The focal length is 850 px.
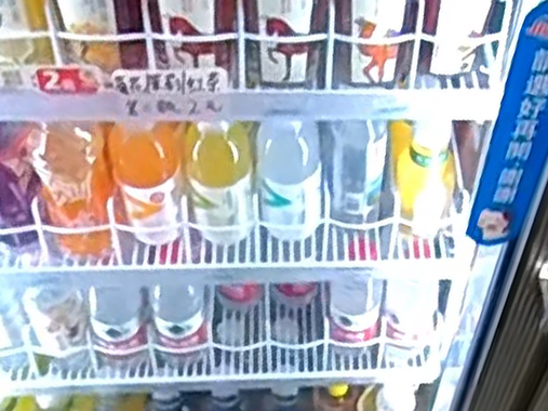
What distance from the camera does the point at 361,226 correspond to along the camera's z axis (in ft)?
3.054

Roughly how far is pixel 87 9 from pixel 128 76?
0.197 ft

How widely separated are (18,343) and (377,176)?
0.501 meters

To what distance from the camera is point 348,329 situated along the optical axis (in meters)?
1.082

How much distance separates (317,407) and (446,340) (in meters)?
0.217

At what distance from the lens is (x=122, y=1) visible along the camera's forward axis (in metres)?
0.678

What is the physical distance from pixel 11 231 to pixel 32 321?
18.5cm

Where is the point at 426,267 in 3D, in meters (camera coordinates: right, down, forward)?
(0.171, 0.070, 0.937)

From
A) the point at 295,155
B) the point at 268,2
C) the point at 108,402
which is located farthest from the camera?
the point at 108,402

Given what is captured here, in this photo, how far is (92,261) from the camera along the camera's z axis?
3.039 ft

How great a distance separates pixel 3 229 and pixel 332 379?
1.542ft

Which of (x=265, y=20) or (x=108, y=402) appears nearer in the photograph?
(x=265, y=20)

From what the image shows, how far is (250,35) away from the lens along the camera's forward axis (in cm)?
70.0

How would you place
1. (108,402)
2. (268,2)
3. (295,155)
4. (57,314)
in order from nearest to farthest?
1. (268,2)
2. (295,155)
3. (57,314)
4. (108,402)

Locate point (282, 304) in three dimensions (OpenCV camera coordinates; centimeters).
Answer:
(1.4, 14.1, 121.8)

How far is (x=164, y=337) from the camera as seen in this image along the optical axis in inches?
42.78

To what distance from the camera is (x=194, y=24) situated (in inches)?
27.03

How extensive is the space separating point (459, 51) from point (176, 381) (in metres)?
0.619

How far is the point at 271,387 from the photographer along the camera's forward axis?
1.142m

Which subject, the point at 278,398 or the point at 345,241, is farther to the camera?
the point at 278,398

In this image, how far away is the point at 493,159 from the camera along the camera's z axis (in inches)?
21.02

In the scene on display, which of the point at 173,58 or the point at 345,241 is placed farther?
the point at 345,241

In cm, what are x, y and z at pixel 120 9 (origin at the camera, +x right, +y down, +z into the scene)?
(-11.8, -15.3, 68.1)
